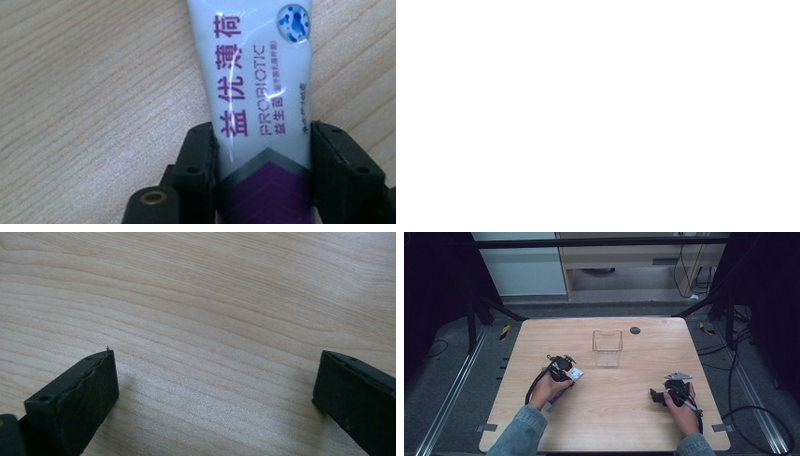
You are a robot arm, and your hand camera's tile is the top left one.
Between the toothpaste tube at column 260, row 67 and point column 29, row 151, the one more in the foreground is the toothpaste tube at column 260, row 67.
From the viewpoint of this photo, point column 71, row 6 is 0.120 meters away.
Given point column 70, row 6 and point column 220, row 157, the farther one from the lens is point column 70, row 6.
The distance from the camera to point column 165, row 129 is 0.113 meters.
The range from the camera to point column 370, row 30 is 0.106 meters.
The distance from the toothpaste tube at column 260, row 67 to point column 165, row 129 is 0.046 meters.
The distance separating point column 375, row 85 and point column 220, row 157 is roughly 0.065 meters.
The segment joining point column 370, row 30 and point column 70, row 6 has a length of 0.110 meters.
